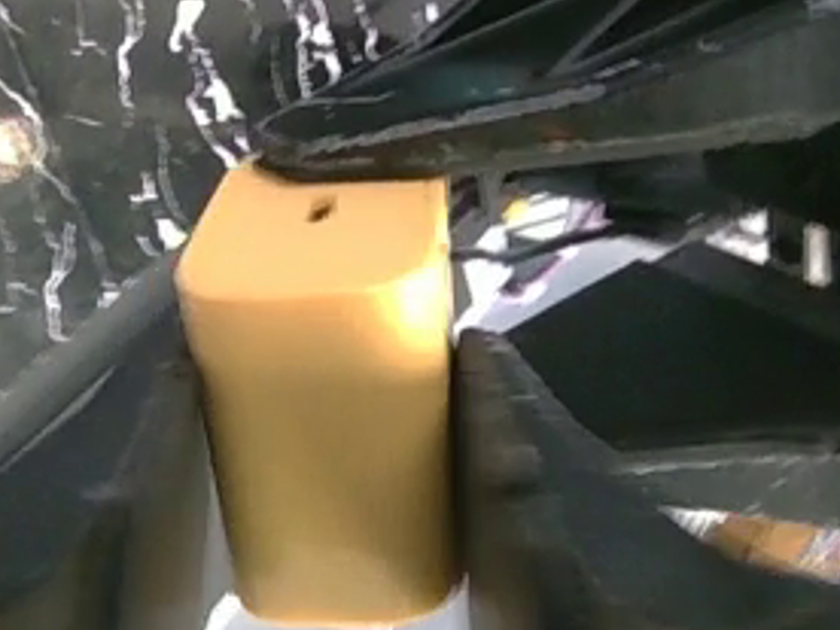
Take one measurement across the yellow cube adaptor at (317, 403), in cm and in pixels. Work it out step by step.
Real span ≈ 4.8 cm
Edge pixels: (313, 185), (322, 623)
Apparent span = √((322 - 313)² + (623 - 185)²) = 438 px
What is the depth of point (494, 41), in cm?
15.2
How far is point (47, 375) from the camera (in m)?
0.423
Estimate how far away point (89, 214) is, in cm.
42.9
